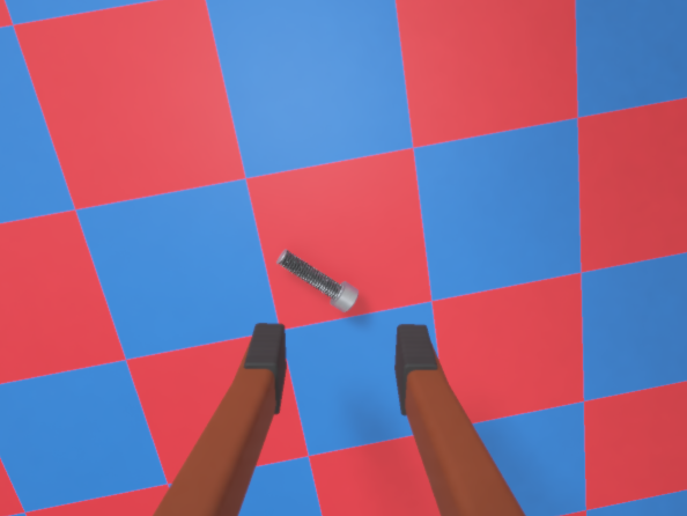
Relative to the camera, the bolt at column 320, row 281 sits at a depth of 182 mm.
The estimated depth of point column 252, row 105 from the camera is 168 mm.
Point column 172, row 194 has a depth from the camera of 175 mm.
Looking through the camera, point column 65, row 138 is about 166 mm away.
The z-distance from the camera to point column 564, row 49 is 172 mm.
The distance from the camera to point column 49, row 145 comes out to 166 mm.
